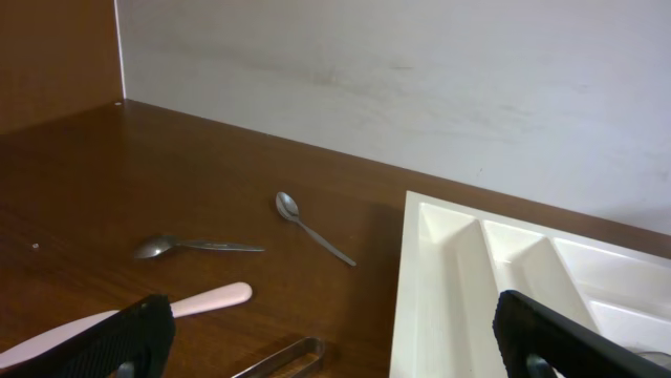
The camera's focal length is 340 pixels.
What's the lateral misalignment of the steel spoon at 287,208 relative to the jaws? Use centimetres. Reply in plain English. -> Roughly 6.3 cm to the left for the steel spoon at 287,208.
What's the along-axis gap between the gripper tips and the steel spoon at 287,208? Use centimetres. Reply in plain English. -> Approximately 31.3 cm.
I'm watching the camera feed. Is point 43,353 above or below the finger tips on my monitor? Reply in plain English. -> Point 43,353 appears below the finger tips in the image.
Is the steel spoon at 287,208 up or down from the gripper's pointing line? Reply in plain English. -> In the tool frame, the vertical direction toward the steel spoon at 287,208 is down.
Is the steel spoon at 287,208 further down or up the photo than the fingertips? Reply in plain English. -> In the photo, the steel spoon at 287,208 appears further up.
